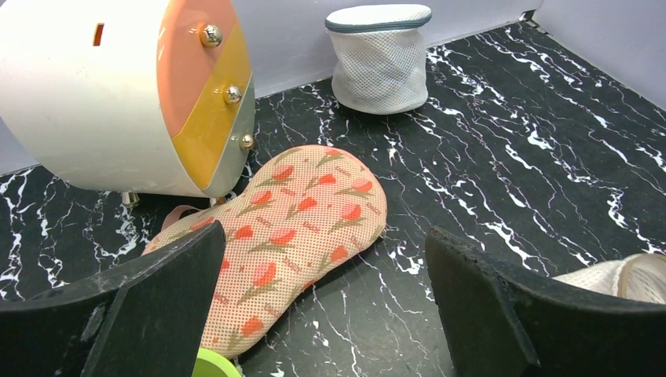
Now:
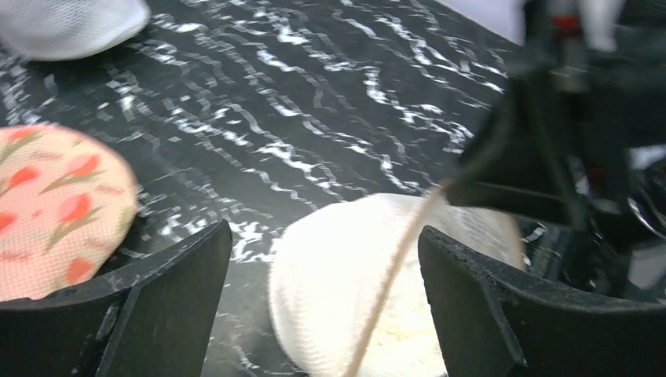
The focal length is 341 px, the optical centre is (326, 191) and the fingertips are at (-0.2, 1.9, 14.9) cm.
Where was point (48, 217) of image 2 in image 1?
[335, 211]
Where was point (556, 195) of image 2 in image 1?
out of view
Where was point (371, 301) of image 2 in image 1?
out of view
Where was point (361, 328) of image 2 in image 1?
out of view
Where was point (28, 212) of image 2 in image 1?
[324, 203]
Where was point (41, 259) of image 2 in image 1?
[324, 236]
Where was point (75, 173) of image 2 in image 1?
[356, 189]
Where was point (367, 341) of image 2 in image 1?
out of view
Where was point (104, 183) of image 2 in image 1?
[371, 203]
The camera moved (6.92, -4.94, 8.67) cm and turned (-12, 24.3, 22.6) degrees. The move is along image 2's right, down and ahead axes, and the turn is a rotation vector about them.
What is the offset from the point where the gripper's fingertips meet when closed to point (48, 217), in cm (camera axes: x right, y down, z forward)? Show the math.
Same point in image 1: (335, 211)
Lens distortion: small
Corrected for the turn = (335, 211) rotated by (12, -24.3, -22.6) degrees = (179, 164)
Shift in x = 179 − 48 = 131 px
Pixels from centre = 179 − 326 = -147 px
Depth = (focal length × move right − pixels from centre × move ahead) / shift = (341 × 6.92 − (-147) × 8.67) / 131 = (2359.72 − (-1274.49)) / 131 = 3634.21 / 131 = 27.7 cm
Right of the camera ≈ -23.0 cm
Down from the camera ≈ 2.2 cm
Offset = (right, down, depth) − fingertips = (-23.0, 2.2, 27.7) − (-0.2, 1.9, 14.9) = (-22.8, 0.3, 12.8) cm
If I closed now, would that point be between the fingertips? no
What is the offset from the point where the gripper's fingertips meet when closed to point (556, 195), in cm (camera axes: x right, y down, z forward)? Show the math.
Same point in image 1: out of view, so can't triangulate
Depth by eye ≈ 17.4 cm
Right of the camera ≈ 11.9 cm
Down from the camera ≈ 0.2 cm
Offset = (right, down, depth) − fingertips = (11.9, 0.2, 17.4) − (-0.2, 1.9, 14.9) = (12.1, -1.7, 2.5) cm
If I closed now, would that point be between the fingertips? no
